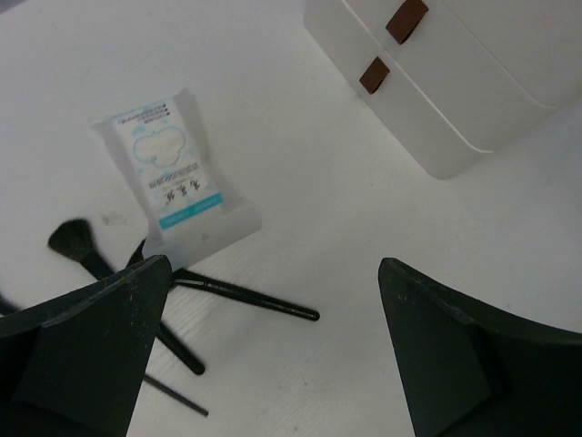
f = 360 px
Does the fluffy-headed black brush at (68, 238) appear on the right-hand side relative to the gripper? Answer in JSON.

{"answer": false}

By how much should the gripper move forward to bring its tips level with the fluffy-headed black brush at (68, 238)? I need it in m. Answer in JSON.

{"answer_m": 0.112}

